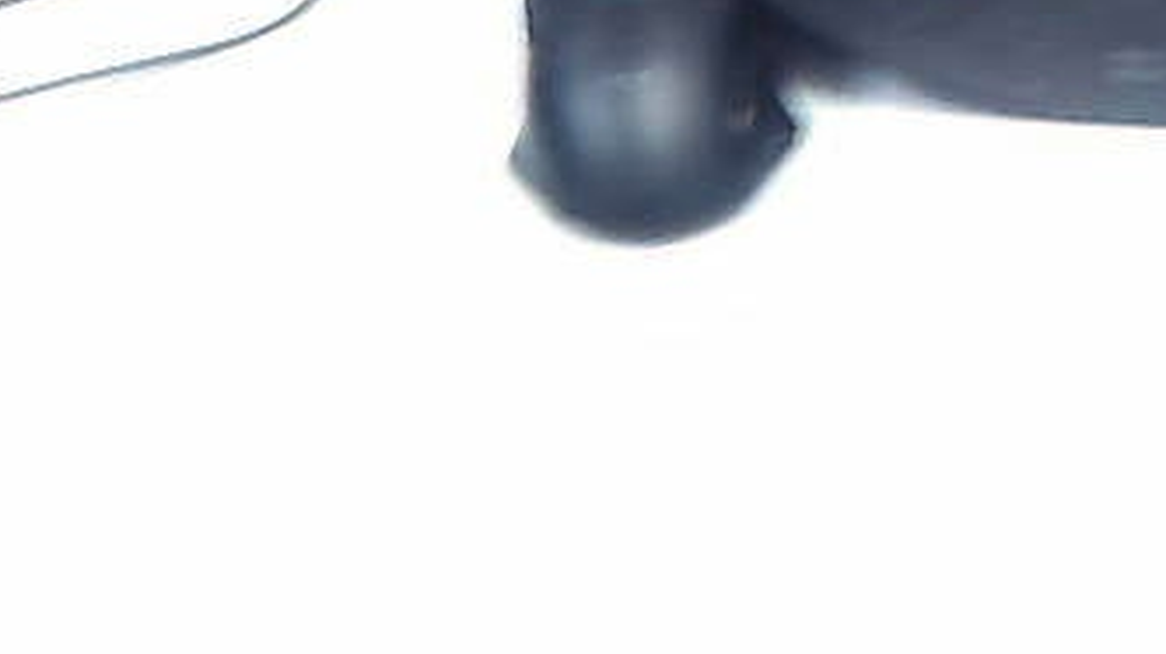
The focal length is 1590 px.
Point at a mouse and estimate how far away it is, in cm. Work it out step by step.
Location: (656, 134)
Endpoints: (526, 112), (773, 45)
Apparent size = sqrt((773 - 526)^2 + (112 - 45)^2) = 256 px
True size ≈ 5.9 cm
Depth = focal length * true size / apparent size = 1590 * 5.9 / 256 = 36.6 cm
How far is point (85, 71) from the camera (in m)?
0.437
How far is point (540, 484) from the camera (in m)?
0.291
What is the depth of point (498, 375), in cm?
31.5
